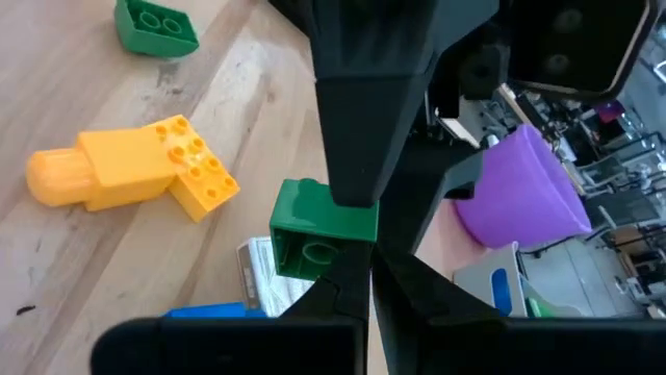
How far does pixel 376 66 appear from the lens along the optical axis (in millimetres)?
90

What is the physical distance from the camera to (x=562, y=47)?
132 millimetres

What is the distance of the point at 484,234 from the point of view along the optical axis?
0.49 m

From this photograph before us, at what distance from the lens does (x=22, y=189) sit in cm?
16.2

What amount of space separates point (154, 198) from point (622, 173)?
463.0cm

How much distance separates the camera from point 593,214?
337.9 cm

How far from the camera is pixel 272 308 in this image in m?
0.20

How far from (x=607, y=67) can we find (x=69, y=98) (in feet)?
0.88

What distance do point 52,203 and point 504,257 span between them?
391mm

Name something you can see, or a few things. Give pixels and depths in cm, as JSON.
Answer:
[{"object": "green brick", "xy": [316, 231], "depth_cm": 9.9}]

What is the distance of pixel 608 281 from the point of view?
14.232ft

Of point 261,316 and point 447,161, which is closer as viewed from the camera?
point 447,161

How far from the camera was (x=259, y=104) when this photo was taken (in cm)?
30.9

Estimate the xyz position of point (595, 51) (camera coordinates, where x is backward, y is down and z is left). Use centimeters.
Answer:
(-12.7, -5.2, -9.9)

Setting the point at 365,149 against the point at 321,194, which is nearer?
the point at 365,149

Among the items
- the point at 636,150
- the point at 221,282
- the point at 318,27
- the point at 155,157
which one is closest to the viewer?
the point at 318,27

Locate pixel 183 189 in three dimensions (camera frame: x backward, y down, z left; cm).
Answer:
(-20.4, 0.0, 9.2)

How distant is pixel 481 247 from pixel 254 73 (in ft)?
1.35
